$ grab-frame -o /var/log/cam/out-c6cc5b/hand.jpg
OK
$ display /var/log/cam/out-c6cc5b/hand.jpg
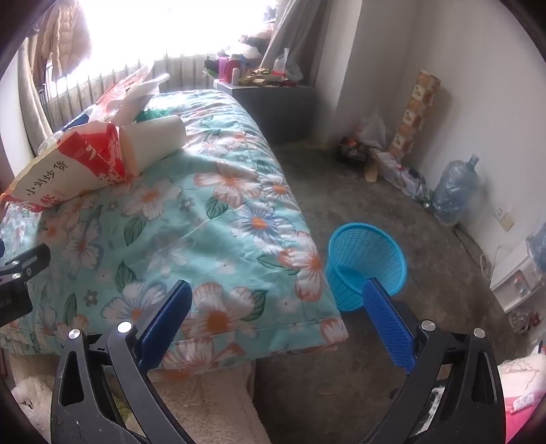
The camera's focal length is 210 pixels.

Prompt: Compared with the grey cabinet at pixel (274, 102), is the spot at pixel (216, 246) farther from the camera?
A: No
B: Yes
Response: A

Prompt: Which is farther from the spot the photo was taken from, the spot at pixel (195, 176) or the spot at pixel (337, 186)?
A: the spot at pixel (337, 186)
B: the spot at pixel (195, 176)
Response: A

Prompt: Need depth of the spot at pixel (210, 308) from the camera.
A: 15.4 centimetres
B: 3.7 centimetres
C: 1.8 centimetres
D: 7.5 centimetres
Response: A

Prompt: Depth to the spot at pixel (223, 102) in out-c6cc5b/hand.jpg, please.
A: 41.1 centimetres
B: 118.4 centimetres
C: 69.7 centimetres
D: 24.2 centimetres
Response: A

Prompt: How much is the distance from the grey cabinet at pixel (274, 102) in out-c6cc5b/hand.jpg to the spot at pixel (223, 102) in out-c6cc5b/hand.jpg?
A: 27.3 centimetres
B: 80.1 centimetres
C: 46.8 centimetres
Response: B

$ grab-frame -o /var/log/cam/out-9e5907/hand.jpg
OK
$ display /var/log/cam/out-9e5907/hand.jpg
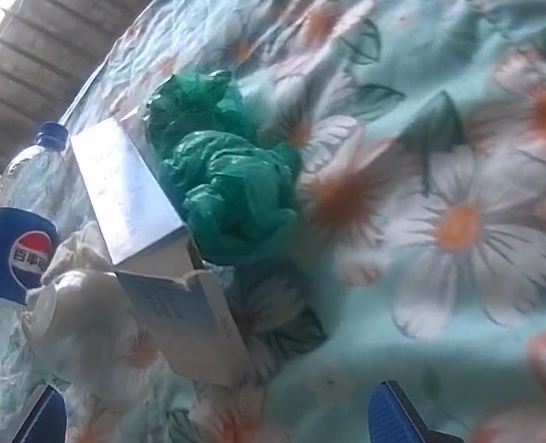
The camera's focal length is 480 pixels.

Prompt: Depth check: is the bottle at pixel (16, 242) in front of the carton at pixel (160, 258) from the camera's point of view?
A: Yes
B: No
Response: B

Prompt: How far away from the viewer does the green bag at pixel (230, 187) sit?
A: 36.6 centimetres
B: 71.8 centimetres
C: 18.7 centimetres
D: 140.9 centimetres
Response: C

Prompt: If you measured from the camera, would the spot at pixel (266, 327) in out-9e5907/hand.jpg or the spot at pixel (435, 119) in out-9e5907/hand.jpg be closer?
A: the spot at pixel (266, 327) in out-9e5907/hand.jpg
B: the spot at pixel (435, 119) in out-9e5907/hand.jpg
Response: B

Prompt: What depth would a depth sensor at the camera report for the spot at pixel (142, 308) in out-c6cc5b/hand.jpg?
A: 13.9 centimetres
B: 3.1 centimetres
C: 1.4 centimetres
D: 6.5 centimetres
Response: A

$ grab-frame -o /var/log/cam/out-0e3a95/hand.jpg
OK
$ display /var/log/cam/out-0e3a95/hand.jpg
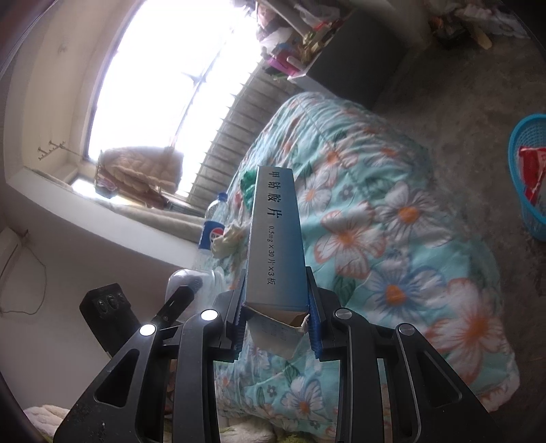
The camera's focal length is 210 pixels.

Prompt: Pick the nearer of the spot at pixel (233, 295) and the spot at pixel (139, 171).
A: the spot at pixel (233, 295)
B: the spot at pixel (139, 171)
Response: A

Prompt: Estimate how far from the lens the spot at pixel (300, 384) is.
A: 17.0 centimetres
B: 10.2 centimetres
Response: A

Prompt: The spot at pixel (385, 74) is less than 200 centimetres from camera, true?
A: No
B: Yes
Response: B

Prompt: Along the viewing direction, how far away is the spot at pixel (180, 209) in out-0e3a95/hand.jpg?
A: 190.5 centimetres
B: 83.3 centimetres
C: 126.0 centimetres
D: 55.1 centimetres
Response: A

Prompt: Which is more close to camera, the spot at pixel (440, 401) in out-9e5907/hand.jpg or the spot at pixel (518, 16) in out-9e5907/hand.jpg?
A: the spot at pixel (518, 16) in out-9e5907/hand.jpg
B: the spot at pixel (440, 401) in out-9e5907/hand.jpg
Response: B

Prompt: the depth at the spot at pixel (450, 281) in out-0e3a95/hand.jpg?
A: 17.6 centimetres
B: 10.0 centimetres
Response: B

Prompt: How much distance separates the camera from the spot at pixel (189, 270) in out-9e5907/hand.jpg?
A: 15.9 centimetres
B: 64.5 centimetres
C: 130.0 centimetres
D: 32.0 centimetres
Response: A

